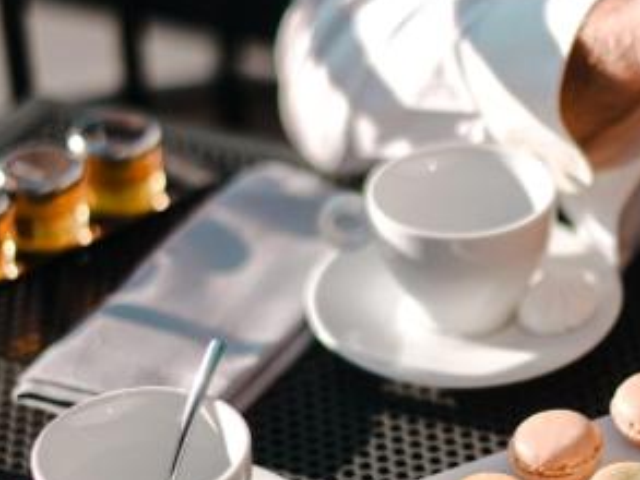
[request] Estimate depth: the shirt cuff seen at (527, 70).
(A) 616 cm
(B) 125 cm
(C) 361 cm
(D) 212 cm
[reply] B
